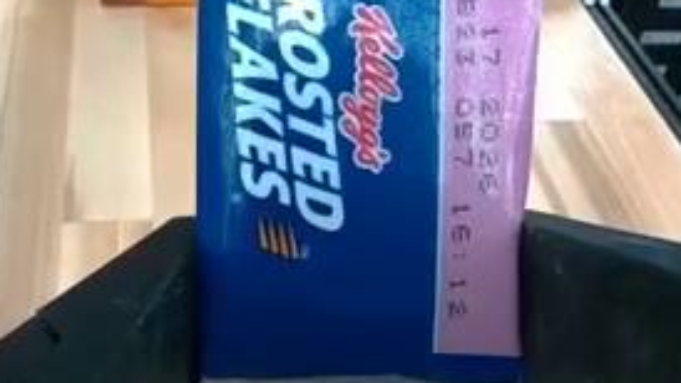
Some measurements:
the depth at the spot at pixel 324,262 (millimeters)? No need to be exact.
98 mm
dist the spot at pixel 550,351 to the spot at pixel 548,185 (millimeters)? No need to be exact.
387 mm
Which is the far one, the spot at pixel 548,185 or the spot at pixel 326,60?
The spot at pixel 548,185
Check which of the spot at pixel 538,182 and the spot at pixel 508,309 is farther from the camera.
The spot at pixel 538,182
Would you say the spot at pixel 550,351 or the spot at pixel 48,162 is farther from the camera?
The spot at pixel 48,162
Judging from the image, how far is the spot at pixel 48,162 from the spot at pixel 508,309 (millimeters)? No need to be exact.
354 mm
